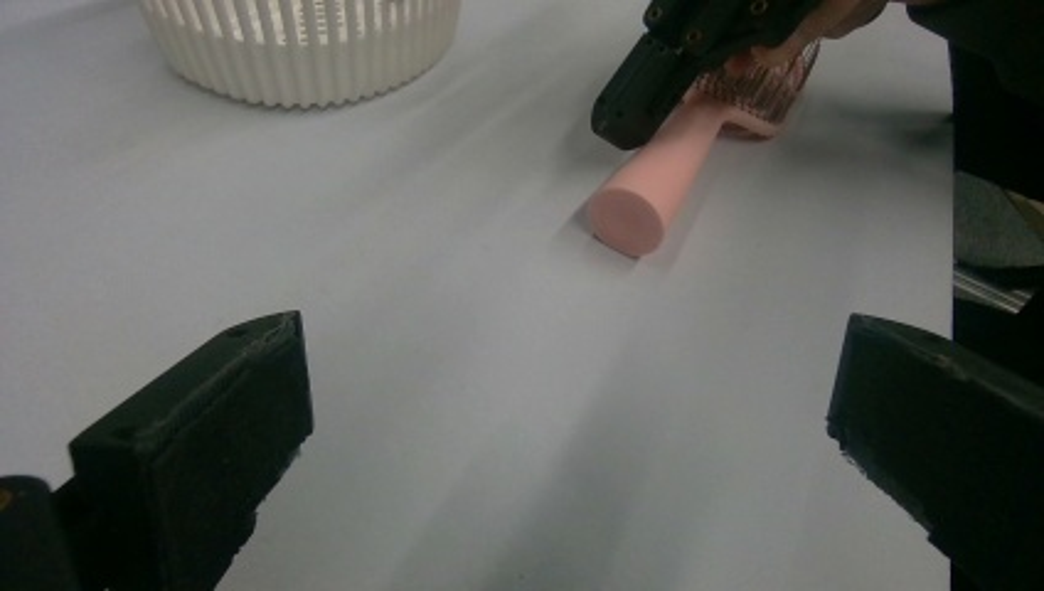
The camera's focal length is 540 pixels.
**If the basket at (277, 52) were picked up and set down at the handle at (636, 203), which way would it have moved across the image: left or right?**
Right.

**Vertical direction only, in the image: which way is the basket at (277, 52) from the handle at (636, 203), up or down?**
Up.

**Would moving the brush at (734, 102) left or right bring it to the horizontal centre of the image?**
Left.

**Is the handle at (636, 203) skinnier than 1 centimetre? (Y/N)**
N.

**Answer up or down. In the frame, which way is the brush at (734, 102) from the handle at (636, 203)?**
Up.

